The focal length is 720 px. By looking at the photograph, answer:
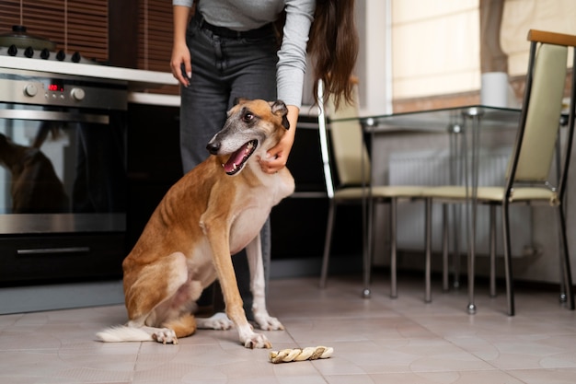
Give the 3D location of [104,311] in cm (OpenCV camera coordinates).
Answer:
(-78, 51, 307)

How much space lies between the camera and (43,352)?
7.31 ft

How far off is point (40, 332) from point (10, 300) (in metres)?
0.52

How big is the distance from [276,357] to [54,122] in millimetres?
1654

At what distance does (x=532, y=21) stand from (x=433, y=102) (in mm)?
824

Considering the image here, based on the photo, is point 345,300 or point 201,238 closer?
point 201,238

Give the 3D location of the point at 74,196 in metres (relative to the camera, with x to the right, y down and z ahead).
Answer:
(-0.94, 0.02, 3.18)

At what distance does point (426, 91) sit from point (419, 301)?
5.50 feet

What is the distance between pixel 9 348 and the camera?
2.29 metres

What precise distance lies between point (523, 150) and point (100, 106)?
183 cm

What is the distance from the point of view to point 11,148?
3016 millimetres

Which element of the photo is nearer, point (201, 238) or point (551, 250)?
point (201, 238)

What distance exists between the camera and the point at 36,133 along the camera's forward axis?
308 centimetres

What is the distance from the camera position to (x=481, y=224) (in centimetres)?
389

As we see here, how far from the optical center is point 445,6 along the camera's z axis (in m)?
4.38

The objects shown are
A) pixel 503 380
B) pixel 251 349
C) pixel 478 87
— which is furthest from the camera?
pixel 478 87

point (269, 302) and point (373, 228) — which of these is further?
point (373, 228)

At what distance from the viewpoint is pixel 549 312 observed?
9.99 ft

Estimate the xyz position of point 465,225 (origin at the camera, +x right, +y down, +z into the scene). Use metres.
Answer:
(0.97, 0.18, 3.96)

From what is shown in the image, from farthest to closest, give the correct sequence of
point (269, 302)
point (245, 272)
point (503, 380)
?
point (269, 302) → point (245, 272) → point (503, 380)

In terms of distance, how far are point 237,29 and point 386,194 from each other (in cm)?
128

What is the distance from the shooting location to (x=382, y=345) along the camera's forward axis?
2.33 metres

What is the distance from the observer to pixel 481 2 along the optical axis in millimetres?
4145
